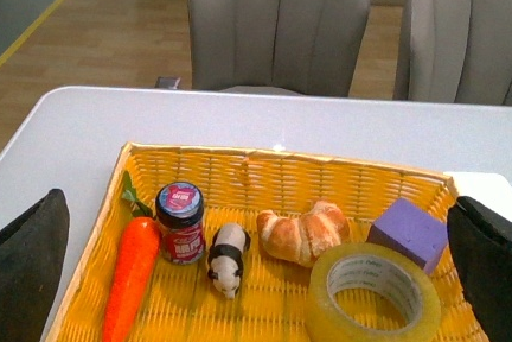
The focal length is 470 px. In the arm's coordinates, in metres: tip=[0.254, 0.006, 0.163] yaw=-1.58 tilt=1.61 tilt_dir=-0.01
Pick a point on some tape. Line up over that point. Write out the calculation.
Tape: at (373, 310)
Going straight down, the gripper lands: below the picture
Gap right in the picture ~ 0.158 m
Gap up in the picture ~ 0.228 m
Picture right, in the arm's axes = (cos(yaw), sin(yaw)) = (cos(-1.58), sin(-1.58)) = (-0.009, -1.000)
Picture up, in the arm's axes = (-sin(yaw), cos(yaw)) = (1.000, -0.009)
Move = gap right * picture right + gap up * picture up = 0.158 * (-0.009, -1.000) + 0.228 * (1.000, -0.009) = (0.227, -0.160) m
Goal = tip + move = (0.254, 0.006) + (0.227, -0.160) = (0.481, -0.154) m
Length of the move = sqrt(0.227**2 + (-0.160)**2) = 0.278 m
Lined up to begin with (within 0.02 m)? 0.278 >= 0.02, so no
